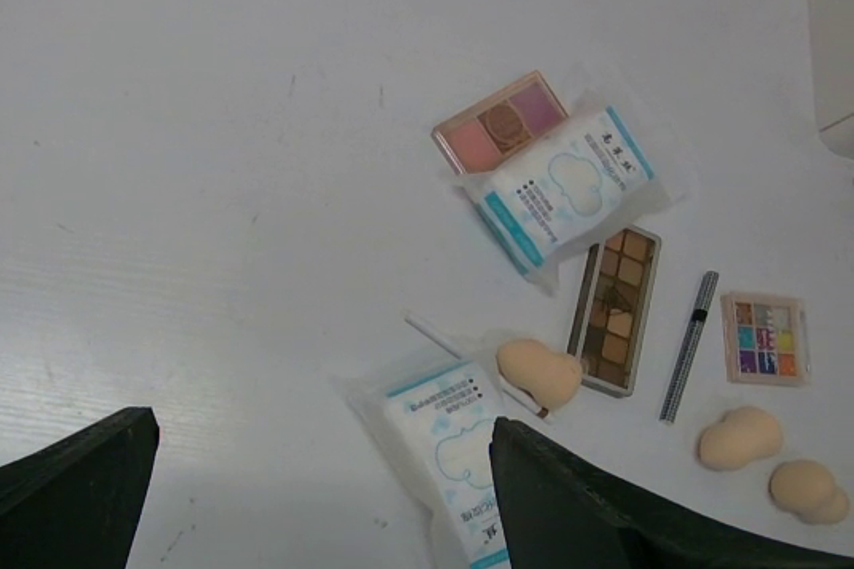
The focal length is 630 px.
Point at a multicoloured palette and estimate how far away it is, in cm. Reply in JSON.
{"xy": [763, 327], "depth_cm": 49.2}
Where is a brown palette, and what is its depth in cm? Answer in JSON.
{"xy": [611, 313], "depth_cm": 45.8}
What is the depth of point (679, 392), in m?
0.464
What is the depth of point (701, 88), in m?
0.521
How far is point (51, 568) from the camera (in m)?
0.097
